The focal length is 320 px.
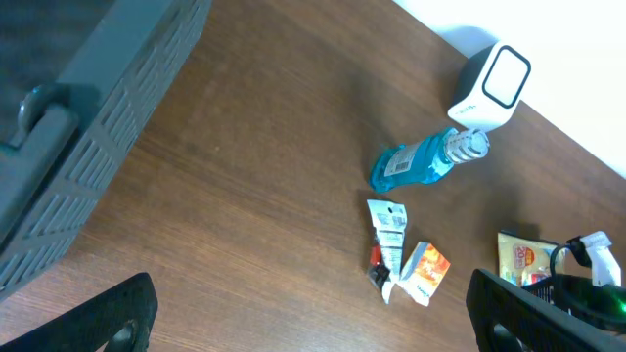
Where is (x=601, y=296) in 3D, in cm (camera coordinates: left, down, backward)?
(-39.2, 16.5, -43.0)

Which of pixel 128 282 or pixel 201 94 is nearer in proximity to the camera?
pixel 128 282

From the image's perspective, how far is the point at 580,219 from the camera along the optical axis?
0.646 metres

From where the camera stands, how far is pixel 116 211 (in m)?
0.345

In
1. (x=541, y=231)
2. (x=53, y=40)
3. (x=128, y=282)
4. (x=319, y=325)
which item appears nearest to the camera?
(x=128, y=282)

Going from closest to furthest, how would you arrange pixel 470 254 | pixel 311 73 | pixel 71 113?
1. pixel 71 113
2. pixel 311 73
3. pixel 470 254

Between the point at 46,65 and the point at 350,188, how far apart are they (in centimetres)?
37.8

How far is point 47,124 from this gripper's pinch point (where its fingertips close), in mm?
141

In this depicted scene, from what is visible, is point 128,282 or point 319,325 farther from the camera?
point 319,325

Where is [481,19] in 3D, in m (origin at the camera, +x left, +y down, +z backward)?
(-0.275, -0.258, -0.516)

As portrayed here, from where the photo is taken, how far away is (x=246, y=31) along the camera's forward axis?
43.3 cm

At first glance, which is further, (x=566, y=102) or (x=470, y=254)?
(x=566, y=102)

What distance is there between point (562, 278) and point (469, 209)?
0.515ft

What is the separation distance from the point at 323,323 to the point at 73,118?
367 millimetres

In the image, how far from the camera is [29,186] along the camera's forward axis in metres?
0.140

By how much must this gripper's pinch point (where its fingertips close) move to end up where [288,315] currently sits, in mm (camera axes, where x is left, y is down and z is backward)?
(32, 142, -304)

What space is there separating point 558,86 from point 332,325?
58.1 centimetres

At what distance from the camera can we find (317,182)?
1.442ft

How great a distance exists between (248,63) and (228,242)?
237 millimetres

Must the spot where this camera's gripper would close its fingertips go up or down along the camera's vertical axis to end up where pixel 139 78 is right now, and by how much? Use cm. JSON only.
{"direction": "up", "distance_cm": 9.7}

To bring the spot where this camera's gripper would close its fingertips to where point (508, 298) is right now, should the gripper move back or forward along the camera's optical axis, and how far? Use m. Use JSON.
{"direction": "back", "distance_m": 0.019}

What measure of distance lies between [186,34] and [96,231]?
22.6cm

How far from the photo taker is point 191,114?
1.277ft

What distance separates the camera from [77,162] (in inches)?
7.03

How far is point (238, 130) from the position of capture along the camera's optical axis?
16.09 inches

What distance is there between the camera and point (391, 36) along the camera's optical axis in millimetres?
527

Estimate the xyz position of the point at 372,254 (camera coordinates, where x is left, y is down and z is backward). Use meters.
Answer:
(-0.082, 0.111, -0.450)
